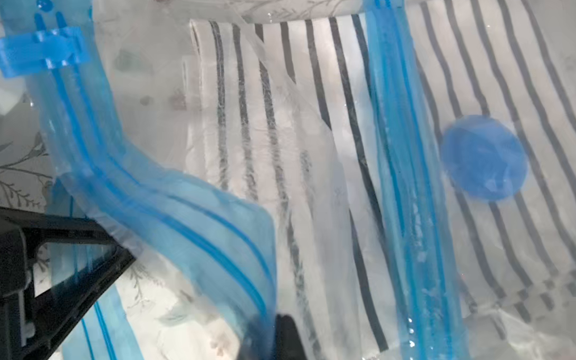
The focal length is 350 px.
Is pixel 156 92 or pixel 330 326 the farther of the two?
pixel 156 92

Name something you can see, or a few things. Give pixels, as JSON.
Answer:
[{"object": "vacuum bag", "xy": [164, 208]}]

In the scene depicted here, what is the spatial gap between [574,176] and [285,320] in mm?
253

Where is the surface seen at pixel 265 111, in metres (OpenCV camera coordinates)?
(-0.017, -0.046, 0.248)

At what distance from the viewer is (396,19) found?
26.3 centimetres

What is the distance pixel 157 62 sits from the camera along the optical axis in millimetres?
253

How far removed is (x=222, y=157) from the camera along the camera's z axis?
23.8 centimetres

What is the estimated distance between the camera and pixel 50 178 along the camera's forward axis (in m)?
0.230

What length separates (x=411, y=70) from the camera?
256 millimetres

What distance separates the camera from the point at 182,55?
0.255 metres

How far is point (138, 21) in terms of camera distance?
26.0cm

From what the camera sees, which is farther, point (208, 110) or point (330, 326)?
point (208, 110)

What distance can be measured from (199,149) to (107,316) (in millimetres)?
107

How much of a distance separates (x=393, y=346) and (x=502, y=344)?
0.209ft

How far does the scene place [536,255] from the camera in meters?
0.236

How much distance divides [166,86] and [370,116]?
0.484ft

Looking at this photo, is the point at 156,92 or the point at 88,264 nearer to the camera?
the point at 88,264

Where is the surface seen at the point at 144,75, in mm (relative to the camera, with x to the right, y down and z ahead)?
(-105, -72, 250)
